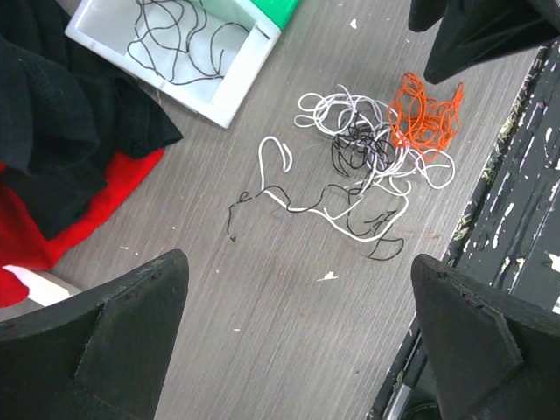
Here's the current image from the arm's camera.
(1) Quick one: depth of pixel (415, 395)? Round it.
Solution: ~38 centimeters
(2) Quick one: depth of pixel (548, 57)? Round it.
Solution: ~37 centimeters
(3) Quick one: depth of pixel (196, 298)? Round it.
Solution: ~44 centimeters
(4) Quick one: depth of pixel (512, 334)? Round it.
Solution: ~7 centimeters
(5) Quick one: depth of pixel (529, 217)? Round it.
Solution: ~37 centimeters
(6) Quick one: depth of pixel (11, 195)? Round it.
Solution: ~45 centimeters
